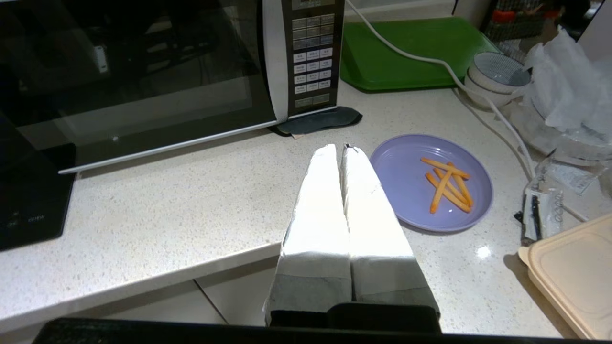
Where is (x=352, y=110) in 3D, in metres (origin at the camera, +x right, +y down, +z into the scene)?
(0.093, -0.126, 0.612)

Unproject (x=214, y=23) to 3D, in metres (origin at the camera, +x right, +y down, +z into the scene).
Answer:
(-0.119, -0.197, 0.400)

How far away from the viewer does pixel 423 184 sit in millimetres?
512

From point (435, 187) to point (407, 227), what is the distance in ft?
0.315

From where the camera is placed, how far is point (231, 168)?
21.22 inches

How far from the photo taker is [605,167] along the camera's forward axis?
1.707 ft

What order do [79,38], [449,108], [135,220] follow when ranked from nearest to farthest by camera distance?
[79,38] → [135,220] → [449,108]

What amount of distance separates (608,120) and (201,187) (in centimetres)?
67.9

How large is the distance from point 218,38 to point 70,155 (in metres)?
0.295

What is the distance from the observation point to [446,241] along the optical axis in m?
0.450

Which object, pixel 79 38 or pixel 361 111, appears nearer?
pixel 79 38

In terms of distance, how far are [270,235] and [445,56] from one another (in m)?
0.606

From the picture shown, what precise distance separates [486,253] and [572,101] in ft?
1.050

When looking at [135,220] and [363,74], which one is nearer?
[135,220]

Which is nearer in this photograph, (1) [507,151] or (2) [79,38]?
(2) [79,38]

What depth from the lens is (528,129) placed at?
56.4 cm

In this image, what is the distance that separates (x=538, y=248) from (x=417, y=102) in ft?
1.150

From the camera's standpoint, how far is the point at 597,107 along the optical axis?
19.64 inches

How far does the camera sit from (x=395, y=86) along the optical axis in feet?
2.185

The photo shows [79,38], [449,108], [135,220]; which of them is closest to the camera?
[79,38]

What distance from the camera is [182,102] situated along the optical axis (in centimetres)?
46.2

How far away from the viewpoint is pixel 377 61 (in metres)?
0.716

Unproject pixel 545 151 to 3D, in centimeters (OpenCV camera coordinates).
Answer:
(43.7, -4.1, 54.9)
